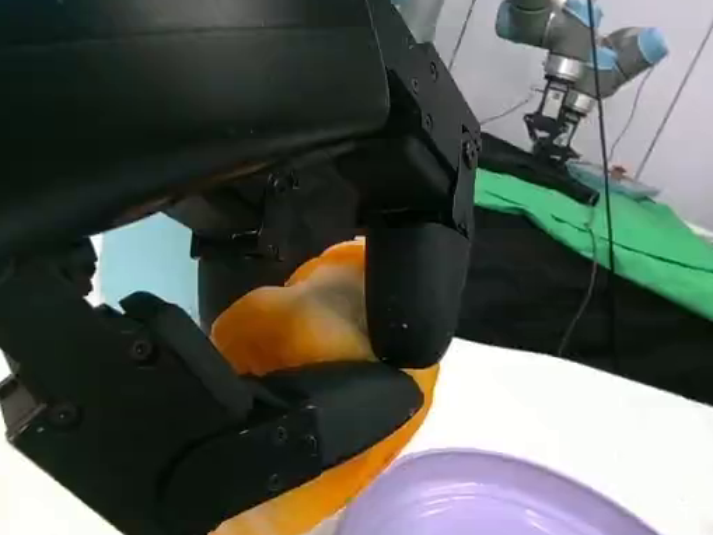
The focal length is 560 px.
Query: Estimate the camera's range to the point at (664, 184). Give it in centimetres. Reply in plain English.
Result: The point at (664, 184) has a depth from the camera of 187.6 centimetres.
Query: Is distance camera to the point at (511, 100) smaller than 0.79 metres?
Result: no
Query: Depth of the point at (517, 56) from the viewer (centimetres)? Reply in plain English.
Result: In camera coordinates, the point at (517, 56) has a depth of 190.7 centimetres.
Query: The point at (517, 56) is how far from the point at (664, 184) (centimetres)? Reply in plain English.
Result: The segment joining the point at (664, 184) and the point at (517, 56) has a length of 69.0 centimetres.
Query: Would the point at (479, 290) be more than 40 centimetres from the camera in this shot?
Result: yes
